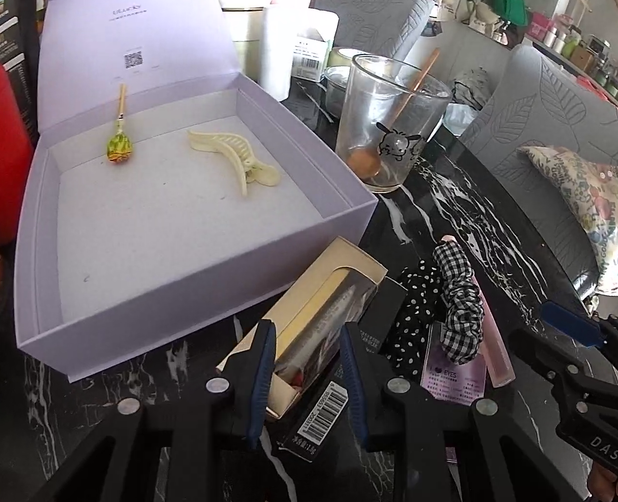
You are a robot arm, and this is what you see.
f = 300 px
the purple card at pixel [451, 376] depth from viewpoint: 6.2 inches
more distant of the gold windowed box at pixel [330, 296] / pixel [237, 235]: pixel [237, 235]
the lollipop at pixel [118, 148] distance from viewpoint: 8.7 inches
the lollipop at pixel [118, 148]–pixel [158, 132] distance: 2.2 inches
